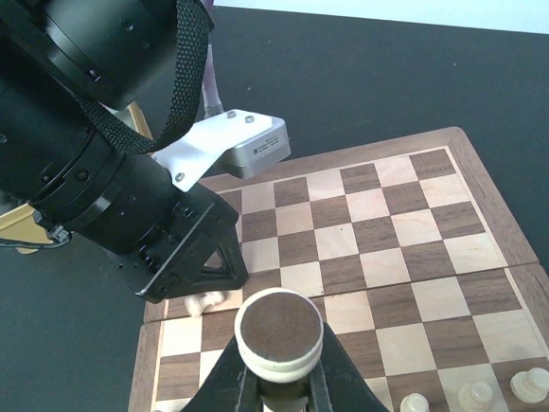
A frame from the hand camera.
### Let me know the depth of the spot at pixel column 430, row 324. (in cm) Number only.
23.7

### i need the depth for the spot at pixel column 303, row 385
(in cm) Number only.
6.9

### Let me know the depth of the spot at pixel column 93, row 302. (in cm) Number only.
33.6

